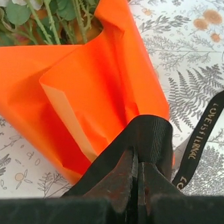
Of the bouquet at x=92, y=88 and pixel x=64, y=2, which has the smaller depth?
The bouquet at x=92, y=88.
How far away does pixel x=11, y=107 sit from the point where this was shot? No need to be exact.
Around 26 cm.
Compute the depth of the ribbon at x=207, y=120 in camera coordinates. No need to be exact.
Around 38 cm.
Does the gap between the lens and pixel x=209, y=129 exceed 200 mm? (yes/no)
Yes.
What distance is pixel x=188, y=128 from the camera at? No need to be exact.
Around 37 cm.
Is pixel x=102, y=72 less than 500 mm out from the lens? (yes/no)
Yes.
